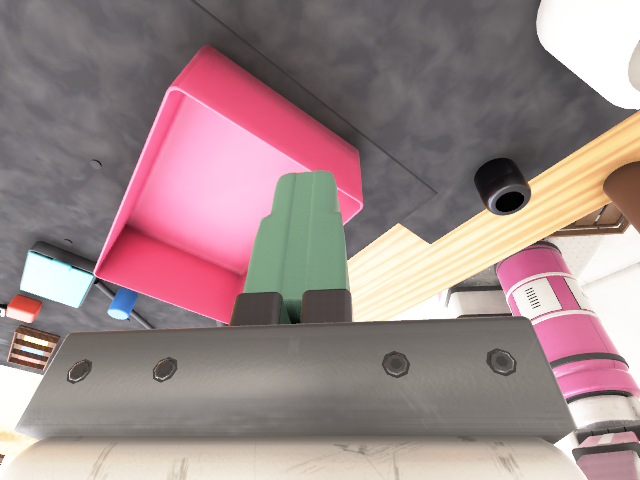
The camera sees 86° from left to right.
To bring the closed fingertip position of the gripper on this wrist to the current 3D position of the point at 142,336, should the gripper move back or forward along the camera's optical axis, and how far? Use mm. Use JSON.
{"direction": "back", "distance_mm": 60}

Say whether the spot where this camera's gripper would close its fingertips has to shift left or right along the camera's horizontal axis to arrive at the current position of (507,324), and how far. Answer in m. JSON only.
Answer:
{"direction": "right", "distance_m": 0.037}

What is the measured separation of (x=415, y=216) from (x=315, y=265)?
0.477 metres

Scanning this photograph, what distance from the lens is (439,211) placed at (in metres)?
0.527

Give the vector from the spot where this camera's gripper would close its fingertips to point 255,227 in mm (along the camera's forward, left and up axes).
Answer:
(427, 102, 10)

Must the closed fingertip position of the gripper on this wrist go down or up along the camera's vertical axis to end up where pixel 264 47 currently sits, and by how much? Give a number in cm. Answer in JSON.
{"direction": "up", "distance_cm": 19.6}

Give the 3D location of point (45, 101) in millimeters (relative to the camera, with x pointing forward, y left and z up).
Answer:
(419, 335, 169)

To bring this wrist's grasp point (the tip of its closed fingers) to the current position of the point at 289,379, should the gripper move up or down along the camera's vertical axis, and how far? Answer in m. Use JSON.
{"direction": "down", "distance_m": 0.036}

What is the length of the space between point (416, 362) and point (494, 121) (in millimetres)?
442

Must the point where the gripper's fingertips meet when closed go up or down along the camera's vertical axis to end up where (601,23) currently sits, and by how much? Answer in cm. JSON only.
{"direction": "up", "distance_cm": 14.8}

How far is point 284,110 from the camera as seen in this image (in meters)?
0.383

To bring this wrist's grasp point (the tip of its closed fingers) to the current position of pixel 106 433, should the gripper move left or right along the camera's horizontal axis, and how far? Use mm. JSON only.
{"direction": "left", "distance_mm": 35}

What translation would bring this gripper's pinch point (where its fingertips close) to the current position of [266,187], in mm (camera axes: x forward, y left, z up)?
(367, 75, 65)

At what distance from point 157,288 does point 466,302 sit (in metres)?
1.251

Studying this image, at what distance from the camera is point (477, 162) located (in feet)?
1.516

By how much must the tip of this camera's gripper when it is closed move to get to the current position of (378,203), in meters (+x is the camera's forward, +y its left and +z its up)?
(0.387, -0.091, 0.044)

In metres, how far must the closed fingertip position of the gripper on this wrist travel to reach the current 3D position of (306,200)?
0.025

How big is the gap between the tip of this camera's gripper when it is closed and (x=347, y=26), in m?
0.305

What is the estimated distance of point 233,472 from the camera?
52 millimetres

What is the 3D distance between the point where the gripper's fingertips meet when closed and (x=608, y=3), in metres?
0.292
